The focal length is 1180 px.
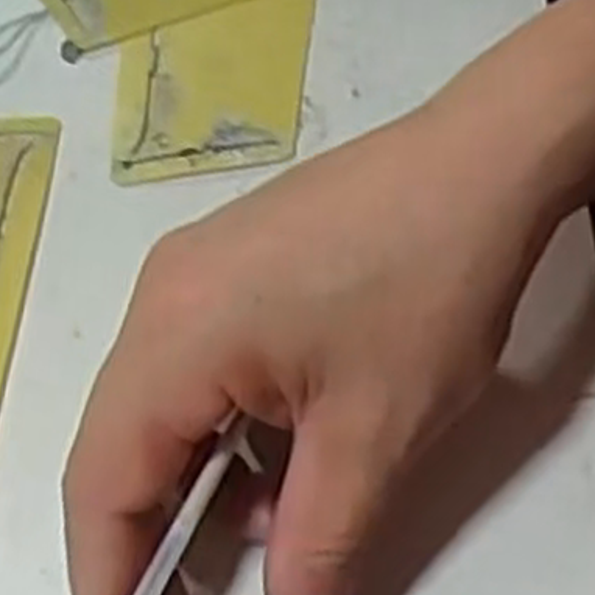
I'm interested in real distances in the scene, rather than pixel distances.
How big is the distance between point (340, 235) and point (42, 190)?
136mm

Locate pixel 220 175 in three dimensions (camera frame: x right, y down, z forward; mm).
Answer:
(-23, -36, 343)

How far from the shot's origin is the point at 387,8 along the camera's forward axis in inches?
14.41

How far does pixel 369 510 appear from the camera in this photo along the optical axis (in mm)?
255

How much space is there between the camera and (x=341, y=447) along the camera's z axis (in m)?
0.249

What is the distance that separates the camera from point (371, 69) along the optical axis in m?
0.357

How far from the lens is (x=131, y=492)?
0.250 meters

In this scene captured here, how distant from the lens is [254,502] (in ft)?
0.943

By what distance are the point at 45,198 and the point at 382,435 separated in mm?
146

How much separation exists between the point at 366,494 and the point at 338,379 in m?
0.026

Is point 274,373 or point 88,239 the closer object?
point 274,373

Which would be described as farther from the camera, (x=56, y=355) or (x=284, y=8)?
(x=284, y=8)

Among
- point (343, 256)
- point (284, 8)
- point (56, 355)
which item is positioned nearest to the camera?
point (343, 256)

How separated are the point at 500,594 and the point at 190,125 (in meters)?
0.158

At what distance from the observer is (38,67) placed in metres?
0.363

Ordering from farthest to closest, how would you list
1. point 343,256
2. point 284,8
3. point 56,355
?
point 284,8 → point 56,355 → point 343,256

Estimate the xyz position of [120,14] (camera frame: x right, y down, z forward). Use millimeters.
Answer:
(-57, -91, 371)

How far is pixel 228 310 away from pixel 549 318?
0.110 metres

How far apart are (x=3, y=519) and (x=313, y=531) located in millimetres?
90

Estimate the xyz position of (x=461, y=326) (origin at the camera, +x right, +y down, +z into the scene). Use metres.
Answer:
(0.034, 0.006, 0.246)

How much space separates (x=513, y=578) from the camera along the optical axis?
11.47 inches

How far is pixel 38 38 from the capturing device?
369 millimetres
